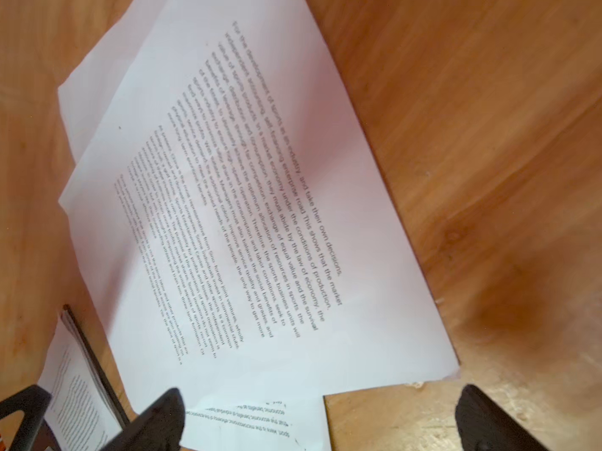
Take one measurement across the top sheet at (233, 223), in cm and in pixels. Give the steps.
Physical size ≈ 22.7 cm
Opposite edges: (156, 19), (299, 398)
Size in pixels = √((299 − 156)² + (398 − 19)²) = 405 px
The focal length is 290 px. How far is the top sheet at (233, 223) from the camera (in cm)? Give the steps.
Distance from the camera = focal length × physical size ÷ size in pixels = 290 × 22.7 ÷ 405 = 16.3 cm
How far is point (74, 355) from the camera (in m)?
0.320
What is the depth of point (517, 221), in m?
0.098
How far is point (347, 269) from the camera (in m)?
0.134
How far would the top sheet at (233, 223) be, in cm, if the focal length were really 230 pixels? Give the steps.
Distance from the camera = focal length × physical size ÷ size in pixels = 230 × 22.7 ÷ 405 = 12.9 cm
